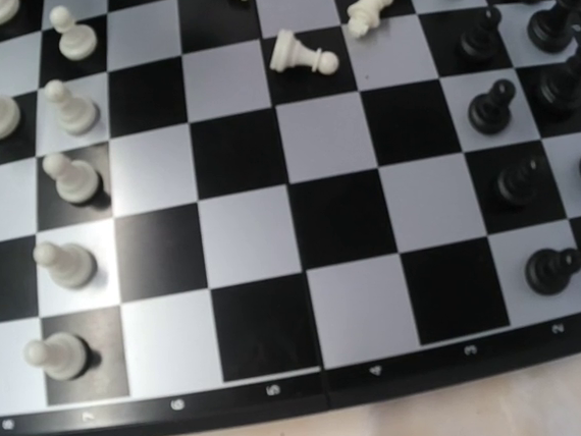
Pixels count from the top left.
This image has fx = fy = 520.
Input: Need depth of the surface at (301, 371) from the camera. Report lengths in cm.
Output: 16.3
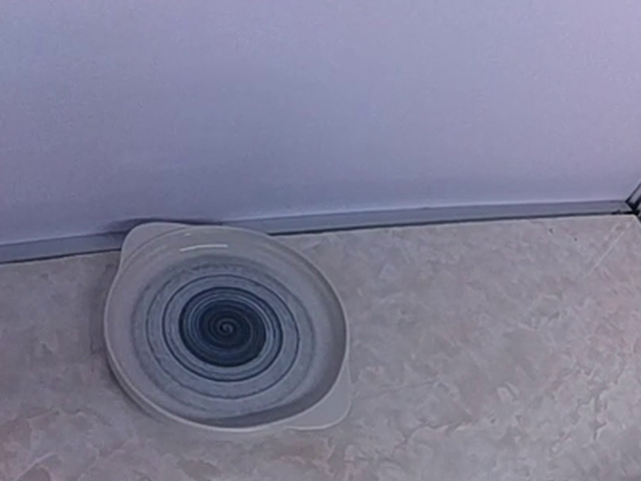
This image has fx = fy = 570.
Input: Need depth of the surface at (550, 300) from the camera. Report lengths in cm.
Output: 55.5
